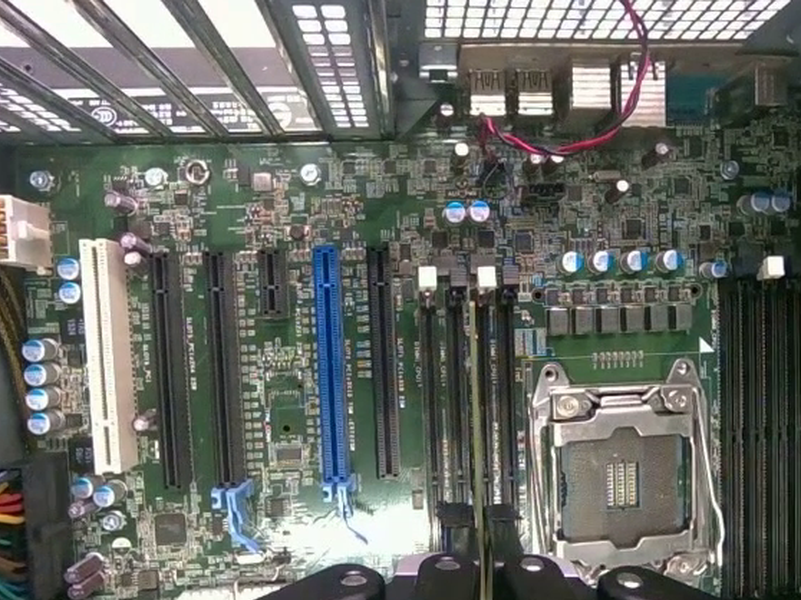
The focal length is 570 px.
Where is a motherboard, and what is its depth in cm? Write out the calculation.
Pixel: (335, 350)
Edges: (52, 405), (720, 370)
Size in the image = √((720 − 52)² + (405 − 370)²) = 669 px
Actual size ≈ 26.9 cm
Distance from the camera = focal length × actual size ÷ size in the image = 570 × 26.9 ÷ 669 = 22.9 cm
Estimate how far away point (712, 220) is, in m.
0.235
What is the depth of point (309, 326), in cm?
22.4
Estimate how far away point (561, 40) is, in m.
0.190
